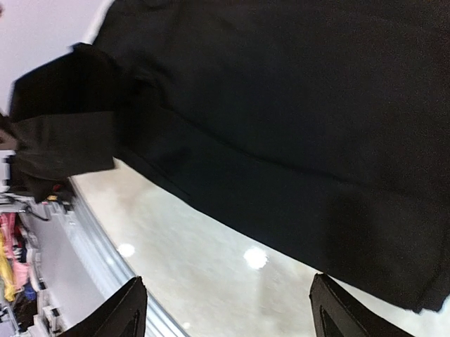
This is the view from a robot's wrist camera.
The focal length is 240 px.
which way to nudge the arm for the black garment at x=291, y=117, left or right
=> right
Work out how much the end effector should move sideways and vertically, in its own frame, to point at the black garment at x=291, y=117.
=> right 2.5 inches / up 1.5 inches
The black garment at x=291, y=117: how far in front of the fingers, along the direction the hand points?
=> approx. 6.3 inches
